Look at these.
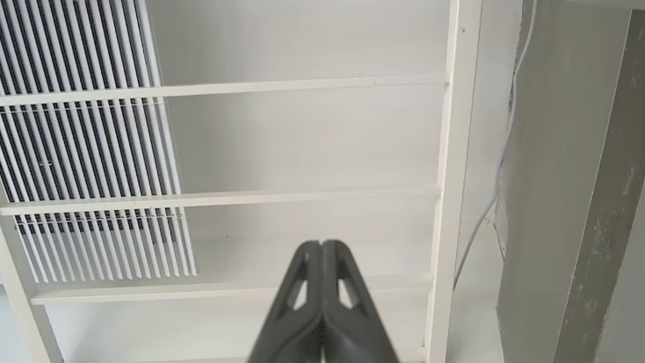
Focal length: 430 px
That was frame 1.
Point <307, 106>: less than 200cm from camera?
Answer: yes
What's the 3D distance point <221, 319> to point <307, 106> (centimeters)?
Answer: about 53.1cm
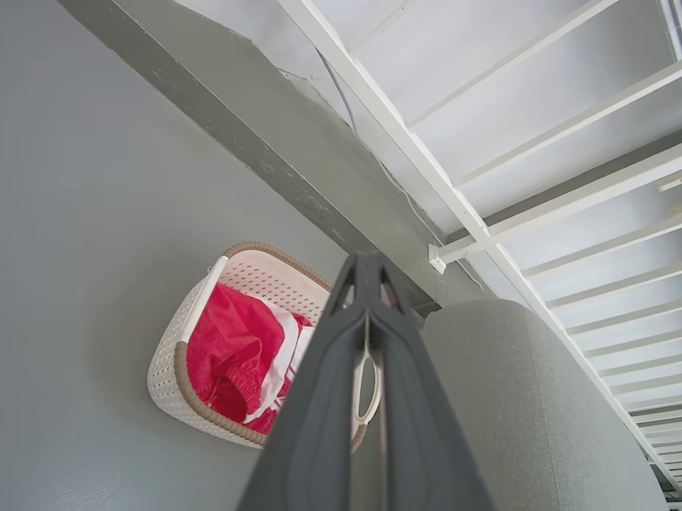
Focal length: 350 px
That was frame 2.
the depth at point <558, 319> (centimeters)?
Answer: about 117.1cm
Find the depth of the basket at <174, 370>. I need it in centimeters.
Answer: about 33.5cm
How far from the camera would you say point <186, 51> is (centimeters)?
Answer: about 59.2cm
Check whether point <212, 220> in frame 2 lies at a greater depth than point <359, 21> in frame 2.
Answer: no
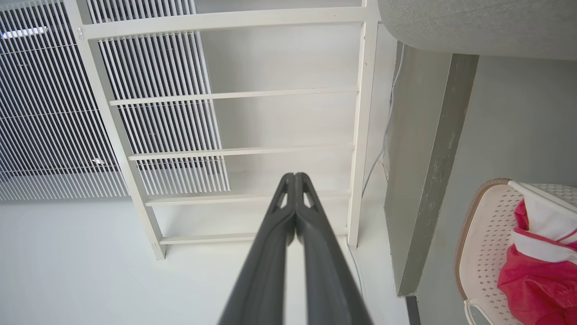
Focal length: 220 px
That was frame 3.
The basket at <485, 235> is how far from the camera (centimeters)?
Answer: about 43.2cm
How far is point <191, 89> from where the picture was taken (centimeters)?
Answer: about 79.1cm
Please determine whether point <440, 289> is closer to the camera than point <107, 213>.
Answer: yes
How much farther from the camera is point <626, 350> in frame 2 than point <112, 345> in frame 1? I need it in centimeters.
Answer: 26.5cm
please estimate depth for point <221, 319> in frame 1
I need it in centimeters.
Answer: about 98.4cm
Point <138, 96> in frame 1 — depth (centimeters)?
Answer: about 75.4cm
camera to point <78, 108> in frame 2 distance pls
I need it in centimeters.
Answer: about 49.5cm
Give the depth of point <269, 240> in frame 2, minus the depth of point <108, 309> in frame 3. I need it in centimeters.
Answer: -22.7cm
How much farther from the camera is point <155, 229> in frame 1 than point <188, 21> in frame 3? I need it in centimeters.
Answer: 28.6cm
